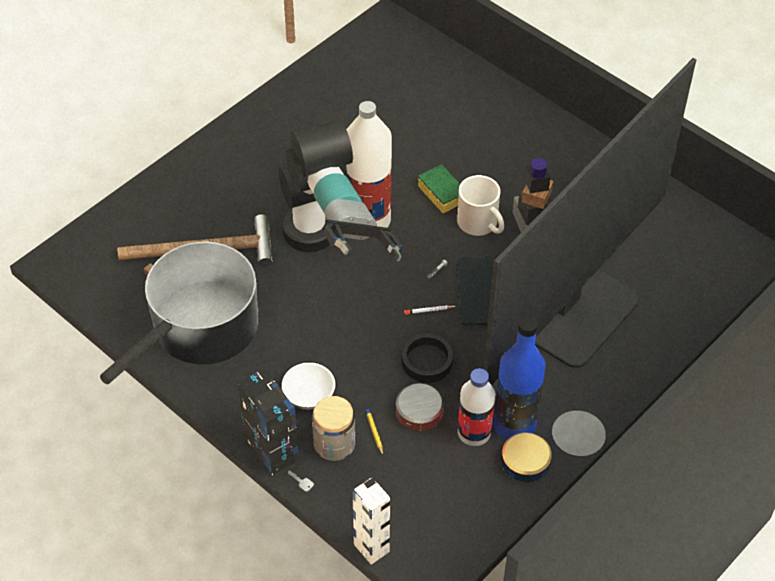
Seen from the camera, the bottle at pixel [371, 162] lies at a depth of 275 cm.
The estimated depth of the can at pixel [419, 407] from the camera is 263 cm.
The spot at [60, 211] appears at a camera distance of 412 cm.
